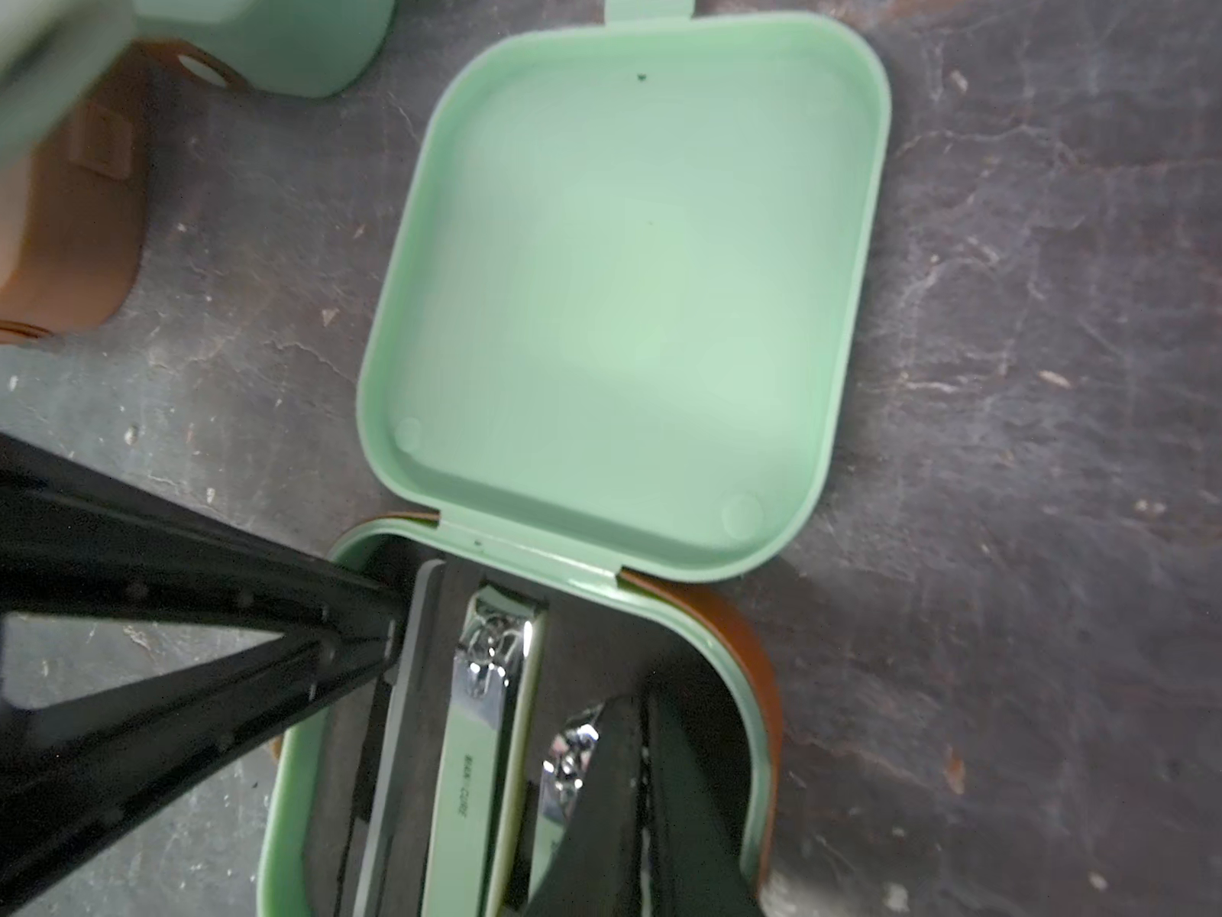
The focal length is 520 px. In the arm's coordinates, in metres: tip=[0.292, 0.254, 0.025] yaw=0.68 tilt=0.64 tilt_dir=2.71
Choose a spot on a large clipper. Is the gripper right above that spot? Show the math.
Large clipper: at (483, 738)
Where the gripper would land: (676, 704)
Offset right in the image ~ -0.037 m
Offset up in the image ~ -0.006 m
Image right, in the arm's axes = (cos(yaw), sin(yaw)) = (cos(0.68), sin(0.68)) = (0.778, 0.629)
Image up, in the arm's axes = (-sin(yaw), cos(yaw)) = (-0.629, 0.778)
Move = offset right * image right + offset up * image up = -0.037 * (0.778, 0.629) + (-0.006) * (-0.629, 0.778) = (-0.025, -0.028) m
New position = tip + move = (0.292, 0.254) + (-0.025, -0.028) = (0.267, 0.226) m
Length of the move = sqrt((-0.025)**2 + (-0.028)**2) = 0.038 m
Lined up (within 0.02 m)? 0.038 >= 0.02, so no
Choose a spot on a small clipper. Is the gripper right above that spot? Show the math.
Small clipper: at (564, 761)
Where the gripper would land: (676, 704)
Offset right in the image ~ -0.006 m
Offset up in the image ~ 0.005 m, after correcting for the viewing angle (in raw pixels, the point is below the landing spot)
Image right, in the arm's axes = (cos(yaw), sin(yaw)) = (cos(0.68), sin(0.68)) = (0.778, 0.629)
Image up, in the arm's axes = (-sin(yaw), cos(yaw)) = (-0.629, 0.778)
Move = offset right * image right + offset up * image up = -0.006 * (0.778, 0.629) + 0.005 * (-0.629, 0.778) = (-0.008, 0.000) m
New position = tip + move = (0.292, 0.254) + (-0.008, 0.000) = (0.284, 0.254) m
Length of the move = sqrt((-0.008)**2 + 0.000**2) = 0.008 m
Lined up (within 0.02 m)? 0.008 < 0.02, so yes
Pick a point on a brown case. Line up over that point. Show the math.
Brown case: at (46, 239)
Where the gripper would land: (676, 704)
Offset right in the image ~ -0.199 m
Offset up in the image ~ 0.116 m
Image right, in the arm's axes = (cos(yaw), sin(yaw)) = (cos(0.68), sin(0.68)) = (0.778, 0.629)
Image up, in the arm's axes = (-sin(yaw), cos(yaw)) = (-0.629, 0.778)
Move = offset right * image right + offset up * image up = -0.199 * (0.778, 0.629) + 0.116 * (-0.629, 0.778) = (-0.228, -0.035) m
New position = tip + move = (0.292, 0.254) + (-0.228, -0.035) = (0.064, 0.219) m
Length of the move = sqrt((-0.228)**2 + (-0.035)**2) = 0.231 m
Lined up before moving (within 0.02 m)? 0.231 >= 0.02, so no
